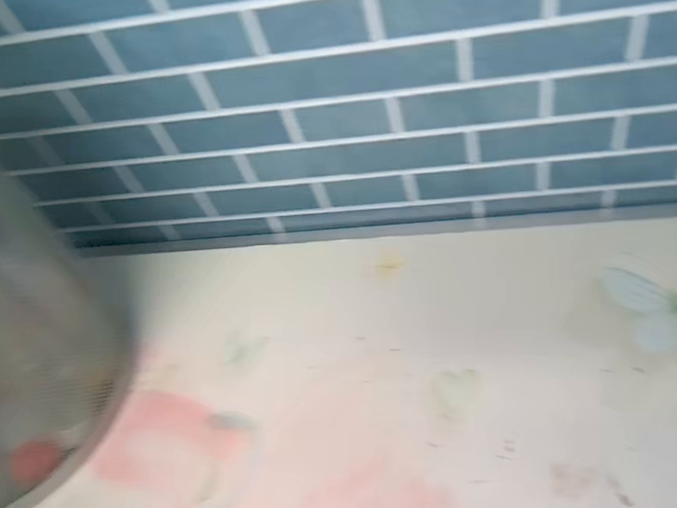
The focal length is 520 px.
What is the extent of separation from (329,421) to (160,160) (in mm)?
290

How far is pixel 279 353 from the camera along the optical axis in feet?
1.549

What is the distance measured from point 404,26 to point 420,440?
28.9 centimetres

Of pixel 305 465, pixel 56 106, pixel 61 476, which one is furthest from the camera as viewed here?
pixel 56 106

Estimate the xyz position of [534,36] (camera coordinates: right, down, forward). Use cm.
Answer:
(14.7, -15.0, 37.6)

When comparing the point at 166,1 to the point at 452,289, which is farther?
the point at 452,289

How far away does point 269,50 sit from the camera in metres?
0.427

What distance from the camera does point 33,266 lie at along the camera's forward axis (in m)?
0.408

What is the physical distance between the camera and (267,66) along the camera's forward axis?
1.434 feet

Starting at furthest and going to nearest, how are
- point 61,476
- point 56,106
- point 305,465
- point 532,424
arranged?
point 56,106, point 61,476, point 305,465, point 532,424

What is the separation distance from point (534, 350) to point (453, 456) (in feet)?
0.337

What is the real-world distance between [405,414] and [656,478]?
0.592 ft

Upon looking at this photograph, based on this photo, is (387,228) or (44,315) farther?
(387,228)

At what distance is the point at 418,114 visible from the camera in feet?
1.464

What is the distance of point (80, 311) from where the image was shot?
447 mm

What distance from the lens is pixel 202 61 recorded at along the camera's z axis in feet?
1.461

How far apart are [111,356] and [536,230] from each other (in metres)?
0.389

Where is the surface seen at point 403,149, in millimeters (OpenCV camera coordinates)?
(63, -87, 476)

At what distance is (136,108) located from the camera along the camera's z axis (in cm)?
49.5

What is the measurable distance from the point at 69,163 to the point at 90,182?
26 mm

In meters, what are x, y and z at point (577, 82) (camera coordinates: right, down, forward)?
(0.191, -0.126, 0.396)

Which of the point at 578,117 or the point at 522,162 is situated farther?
the point at 522,162

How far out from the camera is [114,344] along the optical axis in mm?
482
